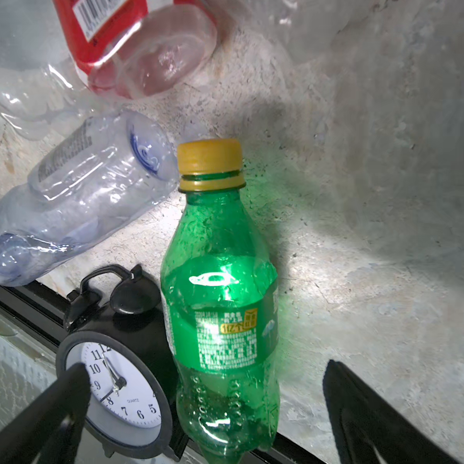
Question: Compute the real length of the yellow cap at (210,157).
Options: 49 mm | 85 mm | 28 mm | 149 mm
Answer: 28 mm

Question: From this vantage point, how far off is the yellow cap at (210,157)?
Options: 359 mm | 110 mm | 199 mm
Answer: 110 mm

